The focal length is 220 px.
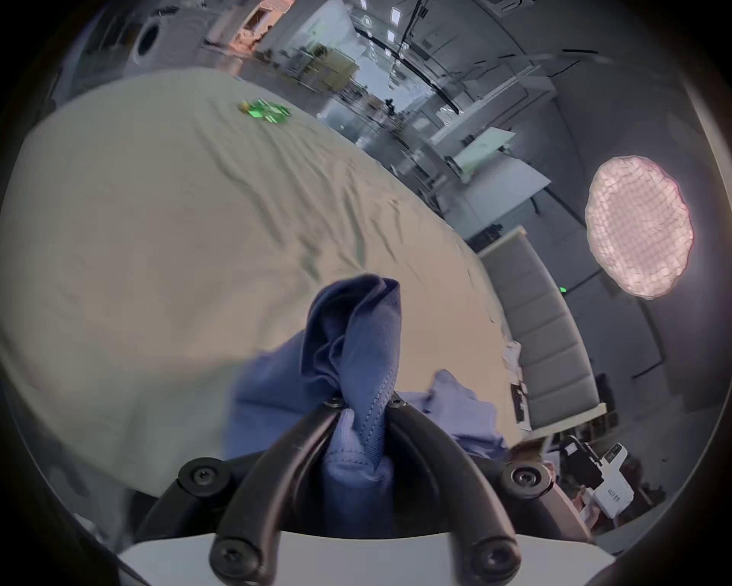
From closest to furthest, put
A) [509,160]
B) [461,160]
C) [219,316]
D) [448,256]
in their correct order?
[219,316], [448,256], [509,160], [461,160]

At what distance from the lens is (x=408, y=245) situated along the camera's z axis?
605 millimetres

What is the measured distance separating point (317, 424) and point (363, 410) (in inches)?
0.80

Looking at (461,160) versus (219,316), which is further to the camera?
(461,160)

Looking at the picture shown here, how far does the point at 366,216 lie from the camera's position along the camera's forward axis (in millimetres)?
509

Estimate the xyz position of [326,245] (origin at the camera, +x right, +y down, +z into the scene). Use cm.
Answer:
(-6.6, -7.9, 34.9)

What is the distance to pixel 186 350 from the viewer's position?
0.14 m

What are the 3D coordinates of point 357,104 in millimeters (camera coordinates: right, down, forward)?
(-246, -5407, 4650)

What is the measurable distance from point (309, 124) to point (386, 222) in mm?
509

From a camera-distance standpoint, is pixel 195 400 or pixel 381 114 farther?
pixel 381 114

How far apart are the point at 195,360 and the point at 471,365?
1.949 feet

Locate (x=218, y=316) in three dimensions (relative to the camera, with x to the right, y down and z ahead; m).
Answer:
(-0.146, 0.022, 0.181)

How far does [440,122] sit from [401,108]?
1.21 metres

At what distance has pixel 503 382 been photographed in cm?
66.8

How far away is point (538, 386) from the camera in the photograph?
2.444 ft

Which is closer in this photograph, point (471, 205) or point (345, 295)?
point (345, 295)

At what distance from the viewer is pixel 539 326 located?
859mm

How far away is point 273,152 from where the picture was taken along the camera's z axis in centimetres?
38.2

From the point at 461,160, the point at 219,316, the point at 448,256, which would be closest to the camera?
the point at 219,316

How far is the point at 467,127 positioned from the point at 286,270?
20.852ft

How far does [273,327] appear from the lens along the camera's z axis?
0.722 feet

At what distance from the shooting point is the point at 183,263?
174 mm

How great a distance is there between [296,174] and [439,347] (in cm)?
48.1
